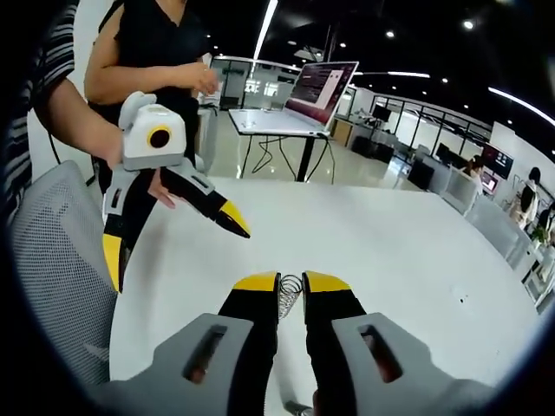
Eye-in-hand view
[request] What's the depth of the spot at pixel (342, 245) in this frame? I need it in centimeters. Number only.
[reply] 35
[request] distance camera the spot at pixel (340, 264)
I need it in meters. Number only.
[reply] 0.30
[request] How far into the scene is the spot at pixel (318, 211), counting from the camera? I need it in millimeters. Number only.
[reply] 450
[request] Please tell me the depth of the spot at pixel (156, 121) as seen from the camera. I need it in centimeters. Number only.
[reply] 13
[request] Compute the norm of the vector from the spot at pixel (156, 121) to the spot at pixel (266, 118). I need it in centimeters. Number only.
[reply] 48
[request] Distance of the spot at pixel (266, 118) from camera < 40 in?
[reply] yes
